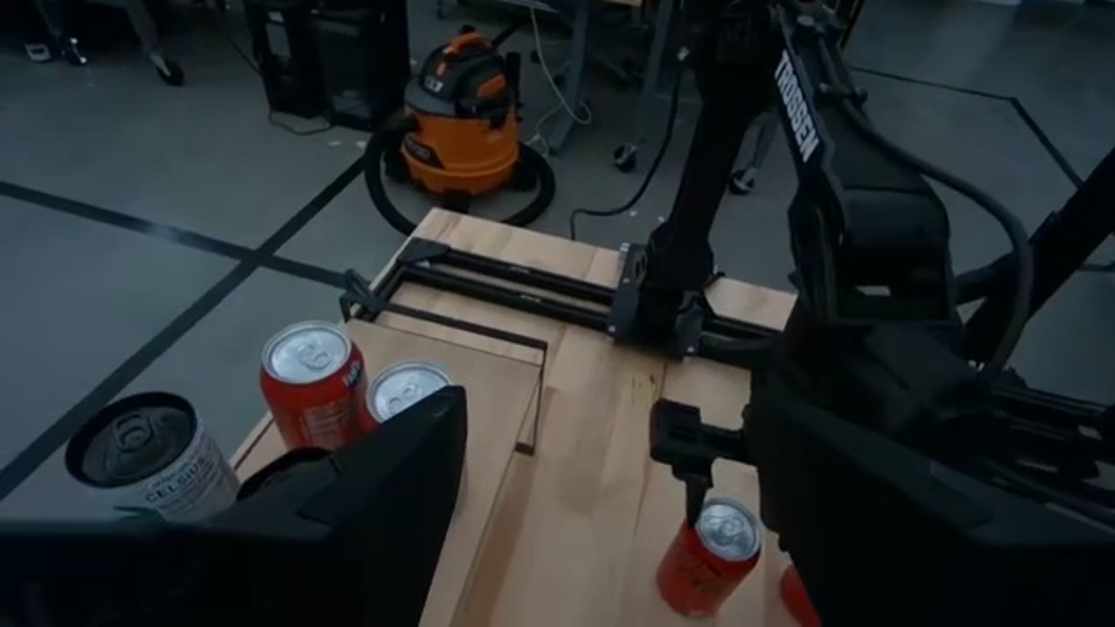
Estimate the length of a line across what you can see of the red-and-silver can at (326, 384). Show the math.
Physical size ≈ 6.1 cm
Opposite edges: (262, 384), (366, 384)
Apparent size = 366 - 262 = 104 px
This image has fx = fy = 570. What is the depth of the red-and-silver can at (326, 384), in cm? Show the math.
Distance from the camera = focal length × physical size / apparent size = 570 × 6.1 / 104 = 33.4 cm
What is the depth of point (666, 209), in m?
2.572
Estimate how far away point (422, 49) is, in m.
3.465
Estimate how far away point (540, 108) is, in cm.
317.2
